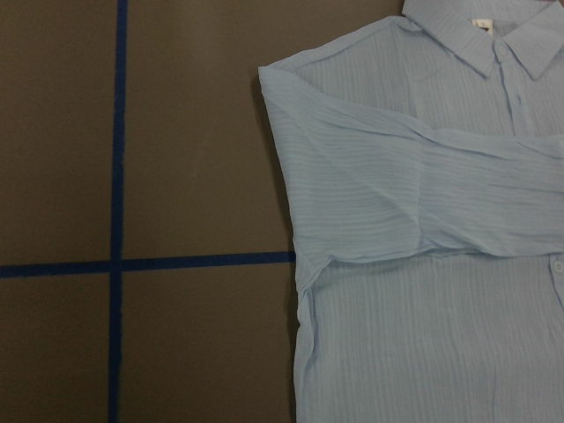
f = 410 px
**Question:** is point (x=72, y=166) closer than 0.6 m to the camera
Yes or no?
**Answer:** Yes

**Question:** What's the camera depth reading for point (x=179, y=373), in metres? Roughly is fine.
**Answer:** 0.32 m

**Question:** distance from camera to point (x=400, y=90), in metres? Roughly is fine.
**Answer:** 0.43 m

**Question:** Camera distance of point (x=528, y=278), in metres? Roughly is fine.
**Answer:** 0.39 m

